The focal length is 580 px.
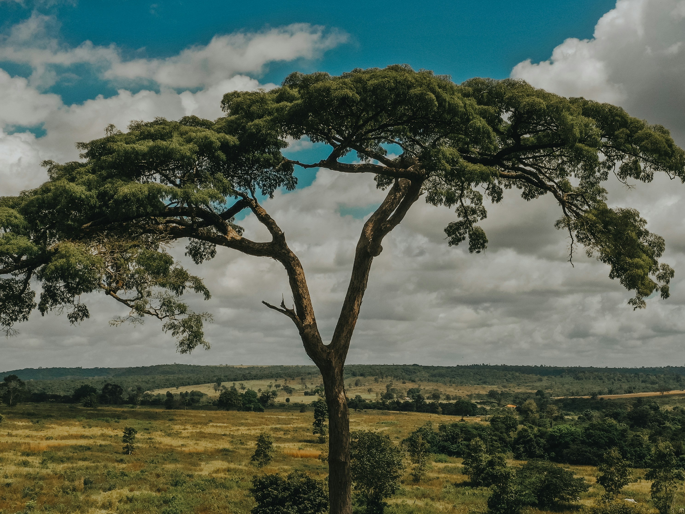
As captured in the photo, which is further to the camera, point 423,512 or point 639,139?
point 423,512

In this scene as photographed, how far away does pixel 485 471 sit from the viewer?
6279 cm

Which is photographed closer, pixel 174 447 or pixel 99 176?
pixel 99 176

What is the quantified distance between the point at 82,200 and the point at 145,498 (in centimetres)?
4011

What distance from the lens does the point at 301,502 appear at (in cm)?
2498

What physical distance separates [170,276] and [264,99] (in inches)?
163

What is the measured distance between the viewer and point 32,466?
181 ft

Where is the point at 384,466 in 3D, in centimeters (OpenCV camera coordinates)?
(340, 1675, 4545)

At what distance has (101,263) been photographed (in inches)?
421

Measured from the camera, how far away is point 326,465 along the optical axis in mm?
76368

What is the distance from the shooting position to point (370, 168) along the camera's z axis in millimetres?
12115

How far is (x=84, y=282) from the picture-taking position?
35.2 feet

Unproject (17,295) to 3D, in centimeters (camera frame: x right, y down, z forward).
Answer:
(-662, 80, 1205)

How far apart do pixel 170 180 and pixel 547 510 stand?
174 feet

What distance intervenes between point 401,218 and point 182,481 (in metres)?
48.2

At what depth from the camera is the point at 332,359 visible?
11.5m

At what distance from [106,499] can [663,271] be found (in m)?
43.6

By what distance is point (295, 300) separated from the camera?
12.1 metres

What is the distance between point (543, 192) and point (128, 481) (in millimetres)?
49416

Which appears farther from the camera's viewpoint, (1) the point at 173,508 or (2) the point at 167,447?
(2) the point at 167,447

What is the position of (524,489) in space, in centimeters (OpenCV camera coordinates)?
(1692, 2149, 5216)

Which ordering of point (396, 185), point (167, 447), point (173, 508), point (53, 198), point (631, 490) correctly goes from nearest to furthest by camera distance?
point (53, 198) → point (396, 185) → point (173, 508) → point (631, 490) → point (167, 447)

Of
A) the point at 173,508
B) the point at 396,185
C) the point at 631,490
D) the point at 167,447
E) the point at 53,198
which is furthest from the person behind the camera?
the point at 167,447
